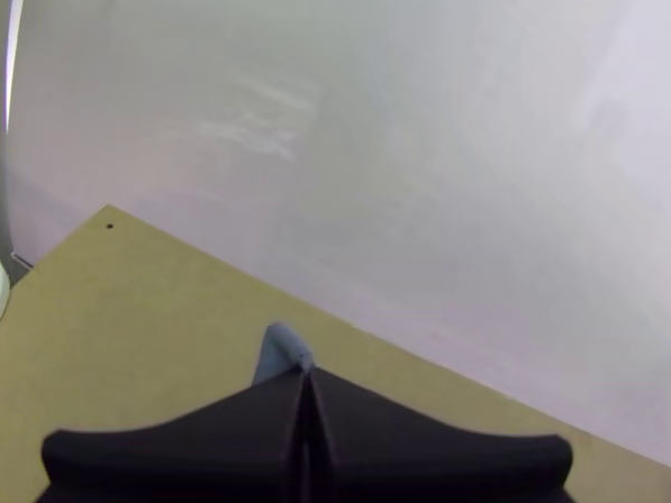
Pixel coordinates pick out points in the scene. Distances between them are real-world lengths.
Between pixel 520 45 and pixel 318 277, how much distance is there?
14.04 inches

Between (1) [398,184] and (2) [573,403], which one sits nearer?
(1) [398,184]

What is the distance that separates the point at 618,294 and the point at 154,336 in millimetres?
525

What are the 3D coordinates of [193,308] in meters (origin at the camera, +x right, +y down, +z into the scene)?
(-0.113, 0.045, 0.295)

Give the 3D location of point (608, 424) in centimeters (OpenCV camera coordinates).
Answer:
(48.2, 28.6, 49.8)

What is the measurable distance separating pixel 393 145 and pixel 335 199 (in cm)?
9.1

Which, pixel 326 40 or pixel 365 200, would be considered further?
pixel 365 200

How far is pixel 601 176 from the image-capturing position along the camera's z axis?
1.122 ft

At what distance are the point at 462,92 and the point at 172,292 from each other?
0.319 meters

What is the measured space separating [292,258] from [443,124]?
0.798 feet

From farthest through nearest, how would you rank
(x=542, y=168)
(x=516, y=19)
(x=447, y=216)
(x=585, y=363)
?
(x=585, y=363) → (x=447, y=216) → (x=542, y=168) → (x=516, y=19)

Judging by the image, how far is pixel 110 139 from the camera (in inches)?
17.50

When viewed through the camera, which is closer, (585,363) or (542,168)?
(542,168)

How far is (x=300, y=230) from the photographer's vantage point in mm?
459

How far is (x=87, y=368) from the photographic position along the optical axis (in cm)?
21.6

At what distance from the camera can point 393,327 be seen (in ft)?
1.650

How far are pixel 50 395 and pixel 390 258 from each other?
0.373 meters

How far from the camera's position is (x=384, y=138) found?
1.249 ft

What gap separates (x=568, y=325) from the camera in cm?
44.4

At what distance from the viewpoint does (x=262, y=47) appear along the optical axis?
35.1 cm

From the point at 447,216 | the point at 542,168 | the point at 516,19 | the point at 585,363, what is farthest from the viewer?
the point at 585,363

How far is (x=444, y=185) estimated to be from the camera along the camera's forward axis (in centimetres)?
39.3

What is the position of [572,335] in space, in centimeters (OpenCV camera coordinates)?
(32.5, 10.7, 44.9)
